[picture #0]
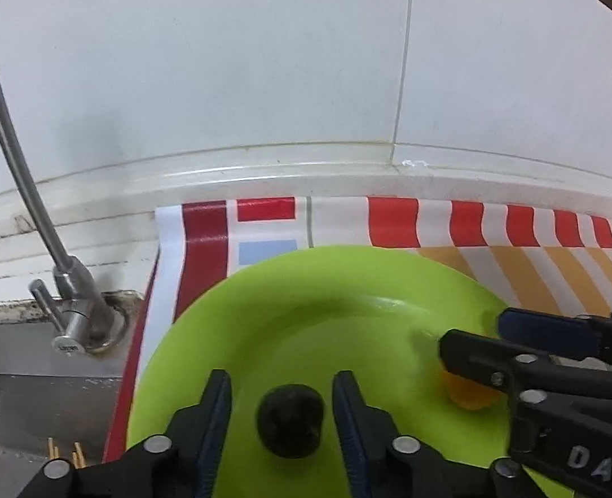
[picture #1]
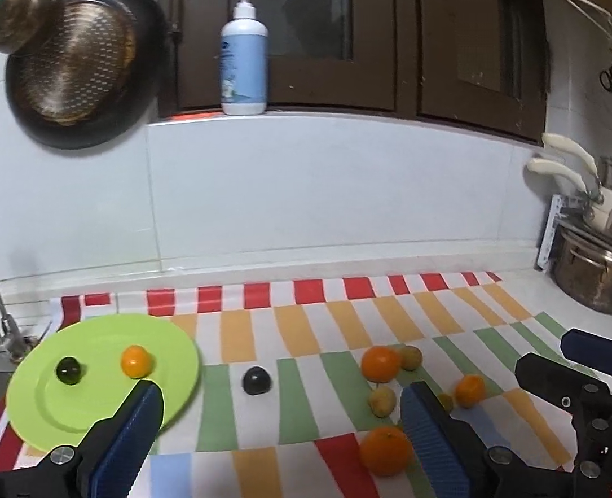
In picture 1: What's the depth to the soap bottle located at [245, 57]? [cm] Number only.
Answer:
39.0
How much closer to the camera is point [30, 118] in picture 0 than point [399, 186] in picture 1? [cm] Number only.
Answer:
32.2
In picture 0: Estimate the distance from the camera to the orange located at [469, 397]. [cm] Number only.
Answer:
13.9
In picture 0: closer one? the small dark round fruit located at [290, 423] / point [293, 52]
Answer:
small dark round fruit located at [290, 423]
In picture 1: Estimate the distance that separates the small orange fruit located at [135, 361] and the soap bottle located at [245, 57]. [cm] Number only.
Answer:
37.8
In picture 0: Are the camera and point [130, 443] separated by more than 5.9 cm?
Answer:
yes
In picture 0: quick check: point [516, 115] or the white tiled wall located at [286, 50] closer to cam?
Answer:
white tiled wall located at [286, 50]
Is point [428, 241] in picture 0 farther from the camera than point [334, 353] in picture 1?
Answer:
no
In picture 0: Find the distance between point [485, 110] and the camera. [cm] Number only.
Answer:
23.9
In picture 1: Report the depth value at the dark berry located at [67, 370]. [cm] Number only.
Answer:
27.8
